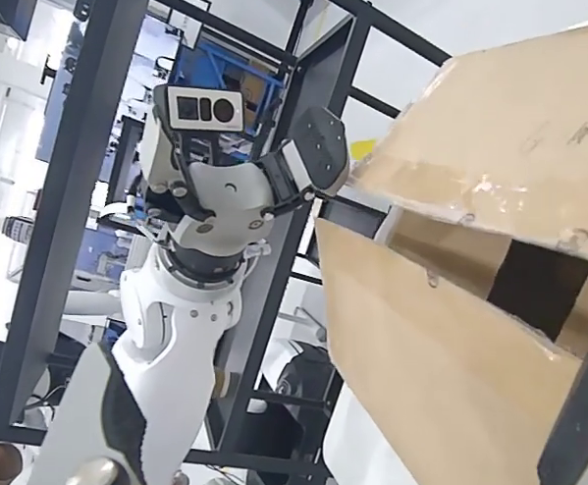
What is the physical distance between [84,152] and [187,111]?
0.453 metres

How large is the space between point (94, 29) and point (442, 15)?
1734 millimetres

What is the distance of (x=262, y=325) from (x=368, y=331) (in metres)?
0.552

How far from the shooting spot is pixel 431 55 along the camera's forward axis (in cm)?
80.0

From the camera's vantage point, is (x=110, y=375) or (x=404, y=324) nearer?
(x=110, y=375)

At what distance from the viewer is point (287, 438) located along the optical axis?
59.75 inches

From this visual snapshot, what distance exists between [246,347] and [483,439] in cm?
70.1

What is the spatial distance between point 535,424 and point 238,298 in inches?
13.60

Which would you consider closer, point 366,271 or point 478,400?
point 478,400

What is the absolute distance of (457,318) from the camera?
178 millimetres

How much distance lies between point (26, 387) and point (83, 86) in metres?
0.468

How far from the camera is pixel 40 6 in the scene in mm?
4526

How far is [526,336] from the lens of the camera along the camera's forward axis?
14.1cm

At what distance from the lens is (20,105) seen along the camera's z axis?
17.862ft

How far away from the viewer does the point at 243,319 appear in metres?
0.891

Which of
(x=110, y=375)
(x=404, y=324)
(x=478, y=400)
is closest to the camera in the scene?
(x=110, y=375)

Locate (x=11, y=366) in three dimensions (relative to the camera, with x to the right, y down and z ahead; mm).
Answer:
(-404, 186, 723)

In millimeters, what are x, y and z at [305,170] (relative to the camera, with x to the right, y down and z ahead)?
(6, -45, 348)

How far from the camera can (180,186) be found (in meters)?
0.315

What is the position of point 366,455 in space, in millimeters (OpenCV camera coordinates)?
(86, 280, 577)

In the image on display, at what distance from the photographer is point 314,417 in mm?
1402

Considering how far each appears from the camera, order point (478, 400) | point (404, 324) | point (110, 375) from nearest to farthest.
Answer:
point (110, 375) → point (478, 400) → point (404, 324)
